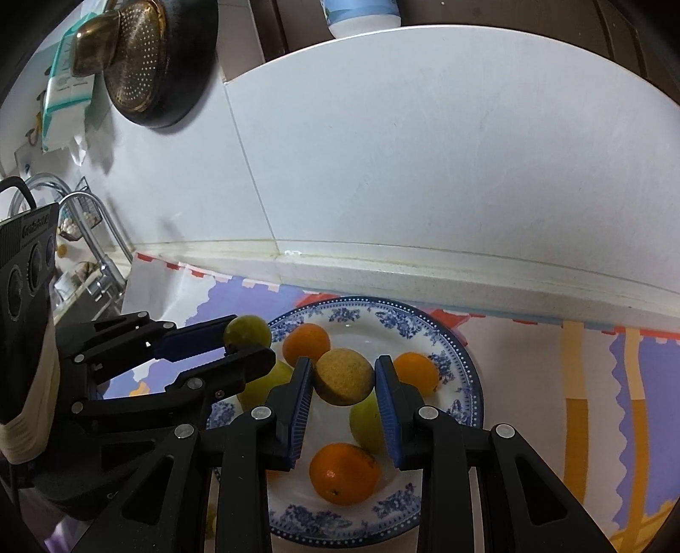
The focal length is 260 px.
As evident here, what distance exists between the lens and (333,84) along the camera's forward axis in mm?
148

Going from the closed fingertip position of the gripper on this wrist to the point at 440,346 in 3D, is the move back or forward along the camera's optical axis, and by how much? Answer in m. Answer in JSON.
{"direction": "forward", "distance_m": 0.070}

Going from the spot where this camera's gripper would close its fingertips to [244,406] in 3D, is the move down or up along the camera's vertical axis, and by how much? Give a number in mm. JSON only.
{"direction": "down", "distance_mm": 49}

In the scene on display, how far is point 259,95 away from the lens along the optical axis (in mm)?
170

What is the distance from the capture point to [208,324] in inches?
5.40

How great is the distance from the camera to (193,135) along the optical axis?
0.719 feet

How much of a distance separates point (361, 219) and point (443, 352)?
0.438ft

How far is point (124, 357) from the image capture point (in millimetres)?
102

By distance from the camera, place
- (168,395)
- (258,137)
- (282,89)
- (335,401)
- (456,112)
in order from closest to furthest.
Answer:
1. (168,395)
2. (335,401)
3. (456,112)
4. (282,89)
5. (258,137)

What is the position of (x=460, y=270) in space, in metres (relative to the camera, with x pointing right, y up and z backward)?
(0.102, 0.019, -0.212)

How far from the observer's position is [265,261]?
296mm

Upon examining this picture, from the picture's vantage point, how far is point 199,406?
87mm

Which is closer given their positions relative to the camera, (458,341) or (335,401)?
(335,401)

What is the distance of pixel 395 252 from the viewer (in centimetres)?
23.5

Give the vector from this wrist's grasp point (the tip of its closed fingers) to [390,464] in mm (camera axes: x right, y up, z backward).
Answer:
(29, -76, -14)

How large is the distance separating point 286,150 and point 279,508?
278mm

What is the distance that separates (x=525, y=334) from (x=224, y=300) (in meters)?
0.34

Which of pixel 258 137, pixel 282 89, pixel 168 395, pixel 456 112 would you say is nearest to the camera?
pixel 168 395

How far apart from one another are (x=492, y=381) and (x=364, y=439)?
0.11 metres

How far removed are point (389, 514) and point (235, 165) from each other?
0.32 metres

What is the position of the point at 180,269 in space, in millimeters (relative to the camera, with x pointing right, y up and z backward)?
(-254, 36, -351)

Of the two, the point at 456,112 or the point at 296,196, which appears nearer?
the point at 456,112

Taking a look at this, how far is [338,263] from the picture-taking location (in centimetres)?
26.0

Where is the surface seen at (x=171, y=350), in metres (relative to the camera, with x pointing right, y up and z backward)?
(-0.097, -0.032, -0.121)

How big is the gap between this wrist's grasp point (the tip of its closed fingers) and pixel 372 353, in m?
0.09

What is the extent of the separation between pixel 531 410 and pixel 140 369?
42.2 centimetres
